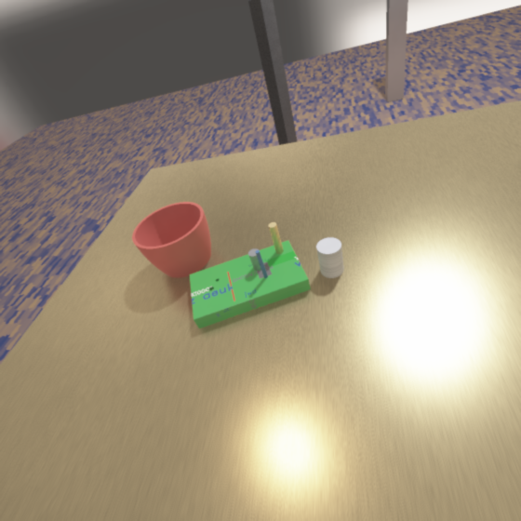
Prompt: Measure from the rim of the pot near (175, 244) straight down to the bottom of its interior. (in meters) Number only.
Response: 0.064

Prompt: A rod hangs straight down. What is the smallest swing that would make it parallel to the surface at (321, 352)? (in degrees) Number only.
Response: 90

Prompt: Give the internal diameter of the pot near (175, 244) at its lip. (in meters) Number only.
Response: 0.097

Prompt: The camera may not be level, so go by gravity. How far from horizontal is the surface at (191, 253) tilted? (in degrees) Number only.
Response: 80

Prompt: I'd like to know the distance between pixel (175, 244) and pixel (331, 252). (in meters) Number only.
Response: 0.197

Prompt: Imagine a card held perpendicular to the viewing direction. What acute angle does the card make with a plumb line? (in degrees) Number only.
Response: 41

